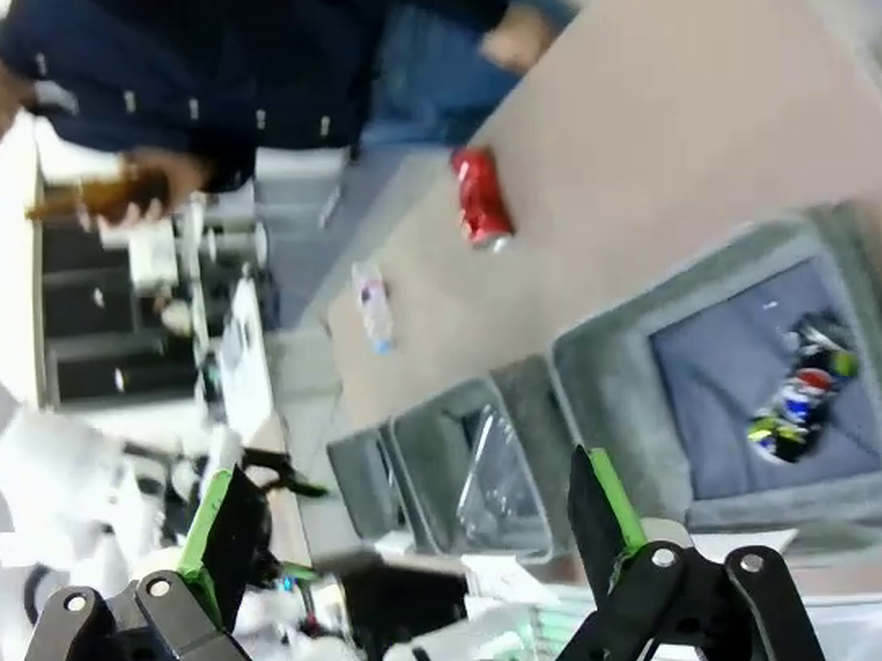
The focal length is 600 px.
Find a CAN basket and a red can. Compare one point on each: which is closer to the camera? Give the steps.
CAN basket: at (596, 391), depth ~ 52.3 cm
Red can: at (480, 196), depth ~ 70.6 cm
Depths: 52.3 < 70.6
Closer: CAN basket
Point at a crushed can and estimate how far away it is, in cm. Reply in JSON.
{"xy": [791, 394], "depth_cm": 37.6}
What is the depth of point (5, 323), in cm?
477.4
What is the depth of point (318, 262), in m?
4.061
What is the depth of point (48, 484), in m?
0.470
